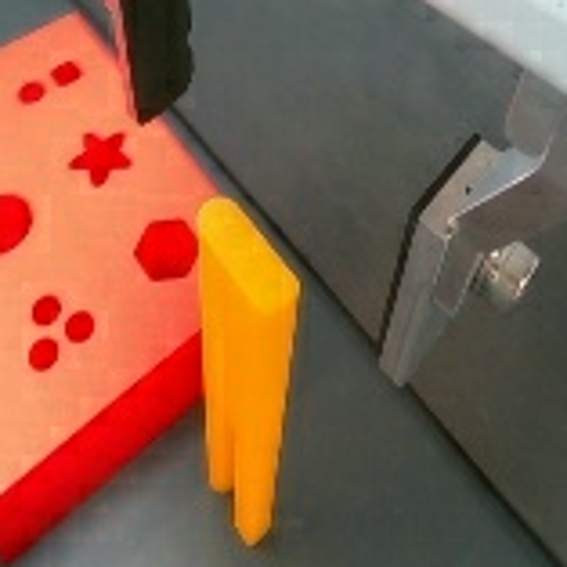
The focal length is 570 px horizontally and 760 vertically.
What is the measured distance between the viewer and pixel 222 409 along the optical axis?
9.37 inches

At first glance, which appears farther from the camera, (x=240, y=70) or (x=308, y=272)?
(x=240, y=70)

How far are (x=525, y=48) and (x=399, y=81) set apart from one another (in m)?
0.271

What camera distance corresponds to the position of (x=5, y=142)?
33.6cm

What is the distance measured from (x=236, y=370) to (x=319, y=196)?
179 mm

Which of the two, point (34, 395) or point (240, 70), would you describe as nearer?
point (34, 395)

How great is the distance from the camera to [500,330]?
302 mm

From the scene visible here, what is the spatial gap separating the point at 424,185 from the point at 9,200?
0.238 meters

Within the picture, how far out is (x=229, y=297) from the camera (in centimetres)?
18.0

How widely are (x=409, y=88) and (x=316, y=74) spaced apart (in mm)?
63

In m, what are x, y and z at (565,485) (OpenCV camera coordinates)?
(0.139, 0.075, 0.285)

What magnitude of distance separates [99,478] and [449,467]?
18.9 cm

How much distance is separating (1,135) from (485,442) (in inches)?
12.33

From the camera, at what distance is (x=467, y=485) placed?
1.016 ft

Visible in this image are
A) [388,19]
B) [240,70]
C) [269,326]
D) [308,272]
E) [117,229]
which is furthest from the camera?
[240,70]

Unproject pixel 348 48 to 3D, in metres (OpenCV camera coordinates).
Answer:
(0.039, -0.108, 0.353)

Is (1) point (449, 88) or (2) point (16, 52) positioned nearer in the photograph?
(1) point (449, 88)

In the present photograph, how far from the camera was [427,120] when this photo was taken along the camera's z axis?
1.068 feet

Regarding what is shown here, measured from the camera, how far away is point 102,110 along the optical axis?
14.02 inches

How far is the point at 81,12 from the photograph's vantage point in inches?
19.34

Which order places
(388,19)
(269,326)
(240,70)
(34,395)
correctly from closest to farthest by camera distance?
(269,326), (34,395), (388,19), (240,70)

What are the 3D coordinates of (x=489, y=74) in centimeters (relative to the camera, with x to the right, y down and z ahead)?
(10.9, -8.3, 30.9)

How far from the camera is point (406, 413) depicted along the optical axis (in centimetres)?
32.7
